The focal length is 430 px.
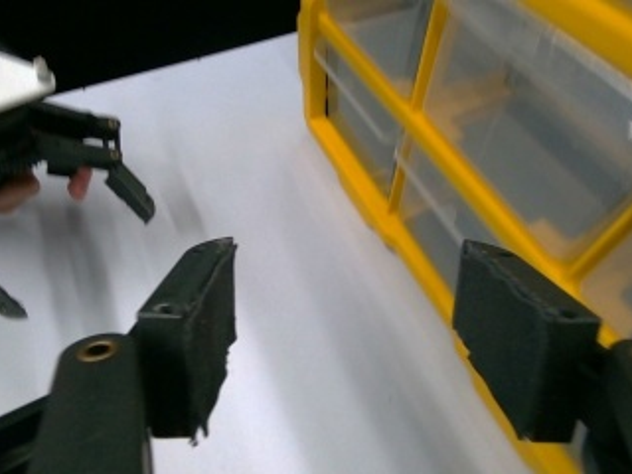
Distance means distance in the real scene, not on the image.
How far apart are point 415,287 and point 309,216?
0.104 metres

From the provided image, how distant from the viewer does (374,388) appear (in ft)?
0.928

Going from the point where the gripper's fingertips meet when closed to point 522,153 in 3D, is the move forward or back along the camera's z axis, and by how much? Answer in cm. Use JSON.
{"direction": "forward", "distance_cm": 7.7}

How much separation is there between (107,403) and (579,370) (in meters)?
0.073

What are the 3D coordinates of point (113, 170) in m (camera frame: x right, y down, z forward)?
(-0.132, -0.043, 0.274)

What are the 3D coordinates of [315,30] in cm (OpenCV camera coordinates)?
(-0.1, -15.5, 32.1)

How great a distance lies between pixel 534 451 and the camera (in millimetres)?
245

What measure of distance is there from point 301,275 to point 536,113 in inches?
7.86

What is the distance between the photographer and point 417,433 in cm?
26.8

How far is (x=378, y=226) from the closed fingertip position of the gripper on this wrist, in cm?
22.3

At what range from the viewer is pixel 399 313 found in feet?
1.030

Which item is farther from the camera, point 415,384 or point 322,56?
point 322,56

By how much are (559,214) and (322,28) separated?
0.214m

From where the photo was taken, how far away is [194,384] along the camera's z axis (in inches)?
2.80

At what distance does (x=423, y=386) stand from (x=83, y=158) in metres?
0.264

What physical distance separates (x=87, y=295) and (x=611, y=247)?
32.1 cm

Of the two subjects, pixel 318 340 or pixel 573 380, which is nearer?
pixel 573 380

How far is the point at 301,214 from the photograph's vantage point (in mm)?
361

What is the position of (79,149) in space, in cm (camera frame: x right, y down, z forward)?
(-14.9, -5.5, 26.4)

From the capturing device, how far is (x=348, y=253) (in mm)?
341

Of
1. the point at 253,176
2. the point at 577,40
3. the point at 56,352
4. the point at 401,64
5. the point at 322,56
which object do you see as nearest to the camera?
the point at 577,40

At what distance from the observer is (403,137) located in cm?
26.1

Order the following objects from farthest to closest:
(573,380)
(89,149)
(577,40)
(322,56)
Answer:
1. (322,56)
2. (89,149)
3. (577,40)
4. (573,380)

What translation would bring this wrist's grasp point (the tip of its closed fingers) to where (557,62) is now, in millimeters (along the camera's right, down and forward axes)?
(81, -69, 43)

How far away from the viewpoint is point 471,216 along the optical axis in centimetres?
22.7

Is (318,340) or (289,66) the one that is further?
(289,66)

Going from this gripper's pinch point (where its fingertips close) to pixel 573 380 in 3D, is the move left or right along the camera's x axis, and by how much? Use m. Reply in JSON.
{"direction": "right", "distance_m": 0.038}
